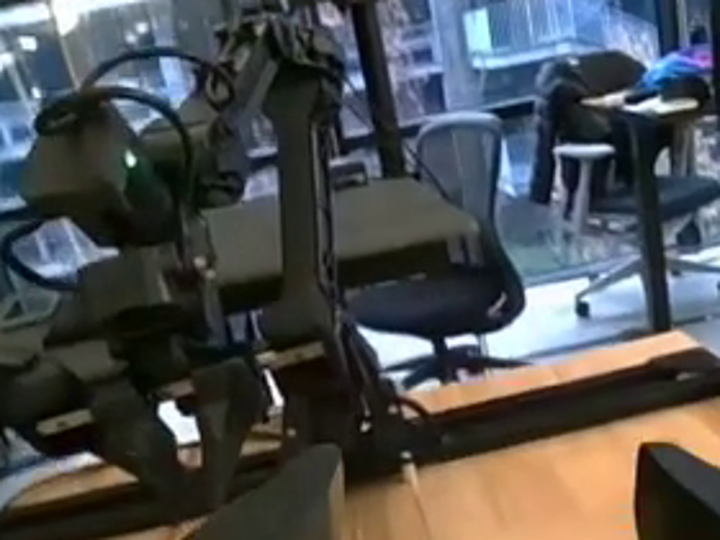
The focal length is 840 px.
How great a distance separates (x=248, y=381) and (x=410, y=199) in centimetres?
85.4

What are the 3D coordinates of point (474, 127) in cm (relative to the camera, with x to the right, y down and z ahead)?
(39.1, -47.5, 282.4)

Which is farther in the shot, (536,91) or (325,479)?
(536,91)

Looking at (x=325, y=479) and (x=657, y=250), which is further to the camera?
(x=657, y=250)

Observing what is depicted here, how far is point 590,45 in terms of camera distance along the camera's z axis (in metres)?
3.59

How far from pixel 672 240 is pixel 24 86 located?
2.76m

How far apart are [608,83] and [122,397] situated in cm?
291.4

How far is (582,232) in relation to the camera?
335.2cm

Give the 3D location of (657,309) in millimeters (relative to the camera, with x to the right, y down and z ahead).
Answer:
(1056, 141, 2880)

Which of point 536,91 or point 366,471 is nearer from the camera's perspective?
point 366,471

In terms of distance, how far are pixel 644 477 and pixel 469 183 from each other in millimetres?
2789

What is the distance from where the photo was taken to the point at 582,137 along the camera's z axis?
10.530ft

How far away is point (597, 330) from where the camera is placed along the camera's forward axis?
3124 millimetres

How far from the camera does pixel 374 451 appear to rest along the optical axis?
2.497ft

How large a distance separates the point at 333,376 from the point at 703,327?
2663 mm

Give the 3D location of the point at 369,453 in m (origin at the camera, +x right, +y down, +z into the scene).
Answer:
(0.010, 0.170, 0.762)

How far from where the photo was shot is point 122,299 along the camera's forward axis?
1.478ft

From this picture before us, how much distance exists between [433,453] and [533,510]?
0.463ft

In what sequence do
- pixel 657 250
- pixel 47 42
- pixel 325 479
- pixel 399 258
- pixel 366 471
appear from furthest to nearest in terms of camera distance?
pixel 47 42
pixel 657 250
pixel 399 258
pixel 366 471
pixel 325 479

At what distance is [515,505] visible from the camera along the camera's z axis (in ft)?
2.19

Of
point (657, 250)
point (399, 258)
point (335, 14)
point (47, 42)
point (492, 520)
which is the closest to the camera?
point (492, 520)

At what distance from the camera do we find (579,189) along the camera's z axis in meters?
3.21

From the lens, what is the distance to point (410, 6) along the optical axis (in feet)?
11.56
